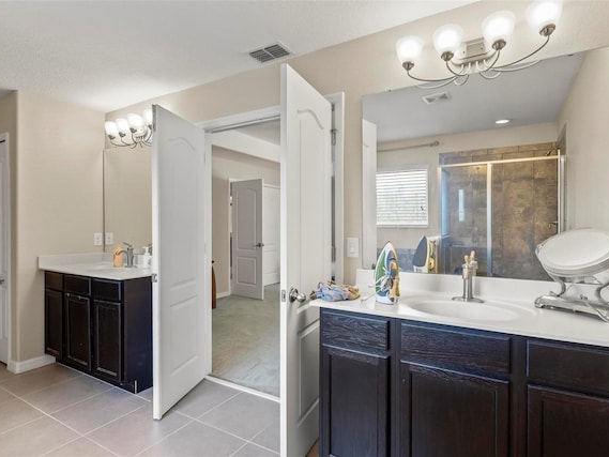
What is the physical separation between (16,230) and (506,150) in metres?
3.88

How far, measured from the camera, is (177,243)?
2445mm

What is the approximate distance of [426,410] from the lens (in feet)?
4.69

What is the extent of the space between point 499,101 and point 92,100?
3.49 m

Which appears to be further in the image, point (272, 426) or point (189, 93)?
point (189, 93)

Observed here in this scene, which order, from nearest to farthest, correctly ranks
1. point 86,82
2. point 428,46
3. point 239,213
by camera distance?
point 428,46
point 86,82
point 239,213

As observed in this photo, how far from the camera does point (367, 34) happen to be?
209 cm

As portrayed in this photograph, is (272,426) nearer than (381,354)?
No

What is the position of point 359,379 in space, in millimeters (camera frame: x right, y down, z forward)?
(261, 716, 1590)

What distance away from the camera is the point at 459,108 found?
183 centimetres

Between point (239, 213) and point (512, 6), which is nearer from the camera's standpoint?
point (512, 6)

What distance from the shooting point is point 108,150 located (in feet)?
12.0

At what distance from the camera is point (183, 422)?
7.32ft

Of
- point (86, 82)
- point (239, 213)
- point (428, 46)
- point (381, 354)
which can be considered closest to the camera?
point (381, 354)

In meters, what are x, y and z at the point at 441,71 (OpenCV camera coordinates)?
(0.77, -0.88, 1.87)

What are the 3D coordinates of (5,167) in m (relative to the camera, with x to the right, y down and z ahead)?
(-2.72, -0.56, 3.17)

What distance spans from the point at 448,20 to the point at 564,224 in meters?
1.25

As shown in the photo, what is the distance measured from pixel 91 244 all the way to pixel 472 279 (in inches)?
143

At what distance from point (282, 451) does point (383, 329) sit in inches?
33.1

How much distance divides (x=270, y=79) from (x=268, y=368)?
95.6 inches

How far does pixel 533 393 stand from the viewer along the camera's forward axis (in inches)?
48.3

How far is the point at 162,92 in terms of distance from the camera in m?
3.10

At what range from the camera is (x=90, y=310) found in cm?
280
